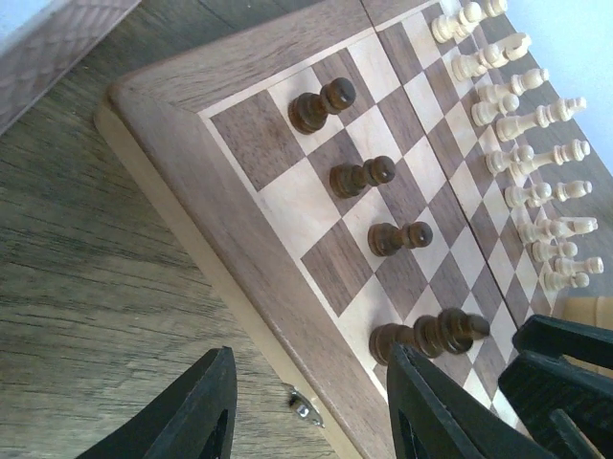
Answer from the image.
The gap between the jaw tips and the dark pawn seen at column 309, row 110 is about 4 inches.
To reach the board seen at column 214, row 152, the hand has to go left.
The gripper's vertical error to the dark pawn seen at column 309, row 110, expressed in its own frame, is 2 inches up.
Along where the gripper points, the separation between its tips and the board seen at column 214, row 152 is 2 inches.
